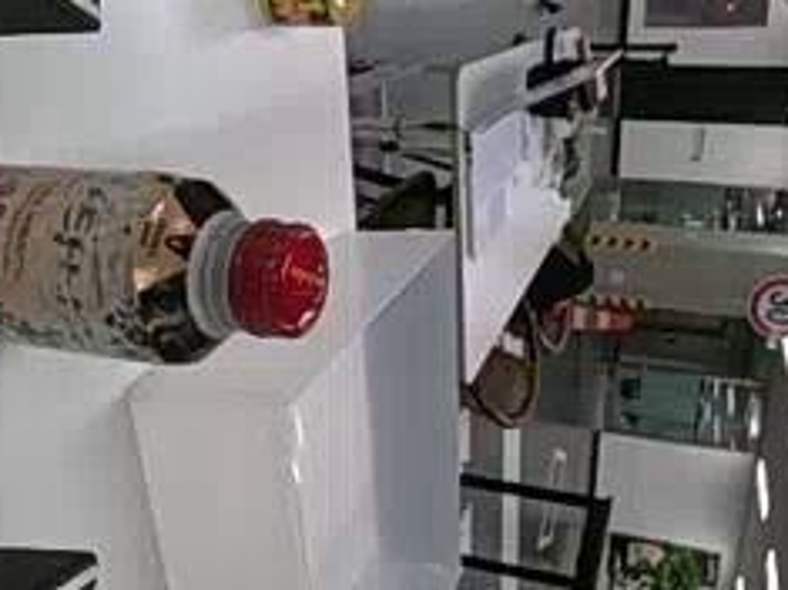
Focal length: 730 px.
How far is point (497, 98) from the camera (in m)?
1.458
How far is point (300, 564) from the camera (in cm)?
34.8
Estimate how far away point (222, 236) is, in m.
0.227
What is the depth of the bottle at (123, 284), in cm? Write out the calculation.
True span ≈ 5.8 cm
Edges: (116, 355), (136, 175)
Span in pixels = √((136 - 116)² + (355 - 175)²) = 181 px
Distance from the camera = focal length × true span / span in pixels = 730 × 5.8 / 181 = 23.4 cm
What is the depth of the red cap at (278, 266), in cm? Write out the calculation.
True span ≈ 3.6 cm
Edges: (278, 222), (278, 336)
Span in pixels = 336 - 222 = 114 px
Distance from the camera = focal length × true span / span in pixels = 730 × 3.6 / 114 = 23.1 cm
